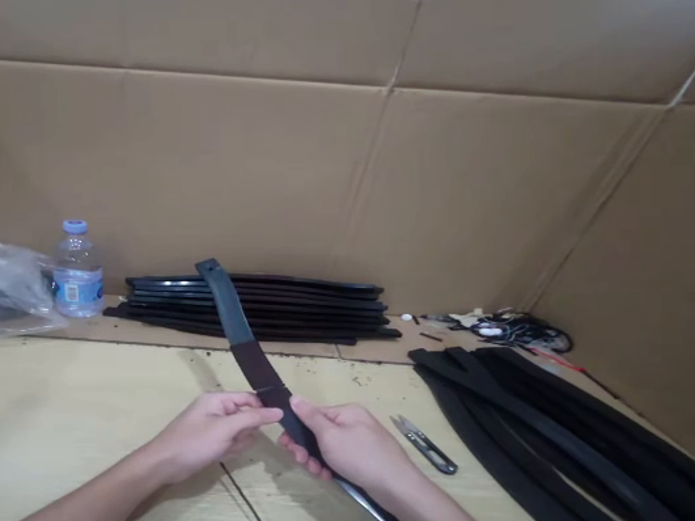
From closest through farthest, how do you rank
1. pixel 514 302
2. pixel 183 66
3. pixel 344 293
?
1. pixel 183 66
2. pixel 344 293
3. pixel 514 302

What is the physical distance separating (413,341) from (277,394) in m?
0.384

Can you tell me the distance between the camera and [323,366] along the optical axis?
574 mm

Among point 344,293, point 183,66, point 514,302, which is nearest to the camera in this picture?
point 183,66

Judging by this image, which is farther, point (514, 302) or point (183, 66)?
point (514, 302)

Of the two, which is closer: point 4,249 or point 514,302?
point 4,249

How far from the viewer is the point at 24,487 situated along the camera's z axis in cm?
26.7

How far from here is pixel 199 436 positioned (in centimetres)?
29.4

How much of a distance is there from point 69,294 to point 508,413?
0.615 m

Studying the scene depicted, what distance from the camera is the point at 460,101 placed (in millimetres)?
635

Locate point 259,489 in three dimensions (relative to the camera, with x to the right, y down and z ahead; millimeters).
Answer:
(-72, 274, 339)

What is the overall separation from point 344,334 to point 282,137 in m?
0.390

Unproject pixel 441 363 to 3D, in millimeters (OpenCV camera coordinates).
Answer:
(127, 193, 623)

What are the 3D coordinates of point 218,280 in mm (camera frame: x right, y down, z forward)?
(-131, 26, 417)

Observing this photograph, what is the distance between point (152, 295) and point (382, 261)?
1.269 ft

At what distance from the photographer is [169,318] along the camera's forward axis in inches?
22.83

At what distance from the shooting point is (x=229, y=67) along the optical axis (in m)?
0.548

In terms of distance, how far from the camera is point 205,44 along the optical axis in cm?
52.9

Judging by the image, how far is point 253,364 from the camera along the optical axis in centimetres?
37.4

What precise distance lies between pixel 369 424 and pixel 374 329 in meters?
0.367

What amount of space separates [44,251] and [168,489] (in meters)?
0.519

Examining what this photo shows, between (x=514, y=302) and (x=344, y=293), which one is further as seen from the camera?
(x=514, y=302)

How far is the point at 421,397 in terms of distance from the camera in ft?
1.821
